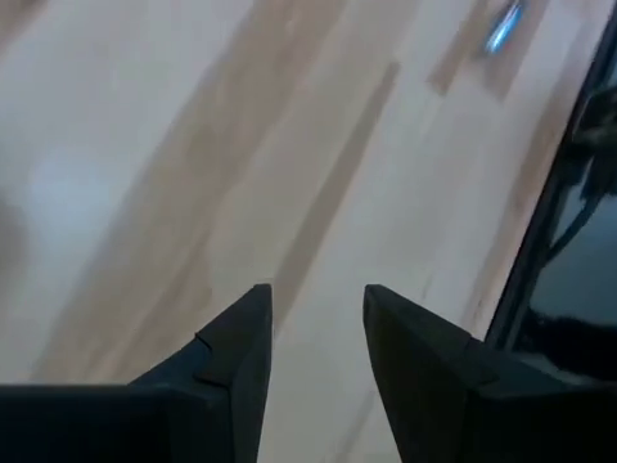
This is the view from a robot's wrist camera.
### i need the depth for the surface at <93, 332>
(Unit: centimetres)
19.8 centimetres

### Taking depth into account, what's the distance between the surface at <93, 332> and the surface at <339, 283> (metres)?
0.136 metres

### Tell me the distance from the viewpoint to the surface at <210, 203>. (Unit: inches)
8.8 inches

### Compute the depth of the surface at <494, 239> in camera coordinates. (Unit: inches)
11.3 inches

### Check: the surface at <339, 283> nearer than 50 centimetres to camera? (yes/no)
Yes

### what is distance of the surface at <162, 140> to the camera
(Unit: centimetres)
21.9 centimetres

